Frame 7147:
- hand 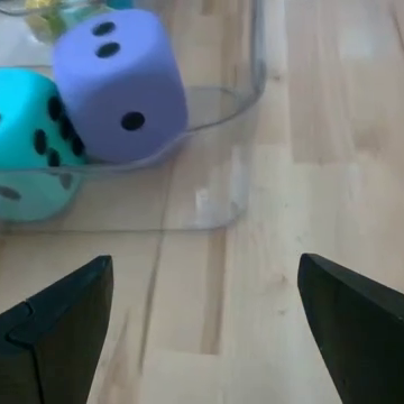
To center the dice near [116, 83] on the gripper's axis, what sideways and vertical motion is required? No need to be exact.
left: 5 cm, up: 5 cm
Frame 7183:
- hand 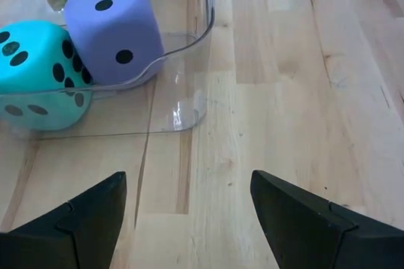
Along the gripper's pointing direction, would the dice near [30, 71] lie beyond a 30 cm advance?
nope
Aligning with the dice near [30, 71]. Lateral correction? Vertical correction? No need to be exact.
left: 12 cm, up: 4 cm
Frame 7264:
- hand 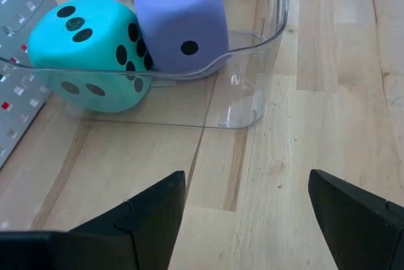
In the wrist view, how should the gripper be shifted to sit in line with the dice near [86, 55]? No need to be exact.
left: 12 cm, up: 5 cm
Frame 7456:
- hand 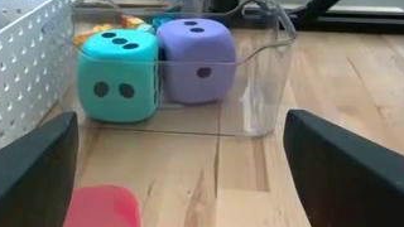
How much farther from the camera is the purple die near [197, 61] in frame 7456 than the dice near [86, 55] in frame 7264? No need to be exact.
26 cm
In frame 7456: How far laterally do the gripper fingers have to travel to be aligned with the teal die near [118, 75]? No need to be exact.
left: 4 cm
